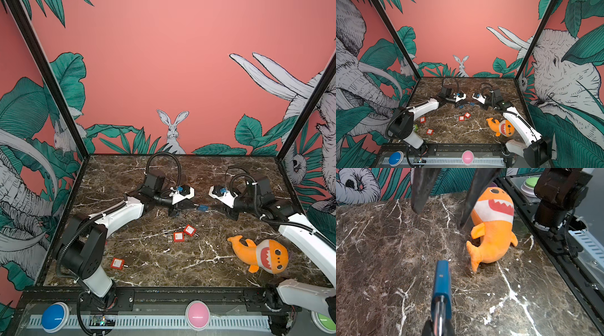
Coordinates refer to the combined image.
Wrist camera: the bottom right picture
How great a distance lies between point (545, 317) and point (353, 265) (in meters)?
0.44

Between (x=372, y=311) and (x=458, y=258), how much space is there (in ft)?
0.72

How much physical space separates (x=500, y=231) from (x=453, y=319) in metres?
0.20

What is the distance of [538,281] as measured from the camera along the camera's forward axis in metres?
0.35

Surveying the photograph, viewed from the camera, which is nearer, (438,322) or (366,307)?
(438,322)

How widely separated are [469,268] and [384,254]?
230 mm

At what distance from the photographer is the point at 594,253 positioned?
403 mm

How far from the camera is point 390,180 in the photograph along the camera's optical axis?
54.4 centimetres

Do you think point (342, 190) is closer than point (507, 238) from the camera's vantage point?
No

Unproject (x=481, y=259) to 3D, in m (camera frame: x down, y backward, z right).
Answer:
(0.015, -0.321, 0.020)

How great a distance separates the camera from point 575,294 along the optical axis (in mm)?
336

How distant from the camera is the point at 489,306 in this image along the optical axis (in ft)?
0.99

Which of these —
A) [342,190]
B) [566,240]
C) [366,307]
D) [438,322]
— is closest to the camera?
[438,322]

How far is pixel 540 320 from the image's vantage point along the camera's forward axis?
0.972 feet

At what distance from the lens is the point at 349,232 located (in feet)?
1.31

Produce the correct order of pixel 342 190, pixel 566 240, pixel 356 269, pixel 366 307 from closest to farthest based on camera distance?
pixel 366 307 < pixel 356 269 < pixel 566 240 < pixel 342 190

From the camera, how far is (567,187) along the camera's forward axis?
0.35 m

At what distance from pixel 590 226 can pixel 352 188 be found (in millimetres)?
838

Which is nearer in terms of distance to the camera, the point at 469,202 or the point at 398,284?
the point at 469,202

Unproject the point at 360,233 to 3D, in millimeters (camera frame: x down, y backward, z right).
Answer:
(-55, -402, -347)

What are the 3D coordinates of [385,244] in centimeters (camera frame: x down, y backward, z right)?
(-2.0, -38.1, -24.4)

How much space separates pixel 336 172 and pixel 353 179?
6.6 cm

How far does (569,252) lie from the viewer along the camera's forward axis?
15.13 inches
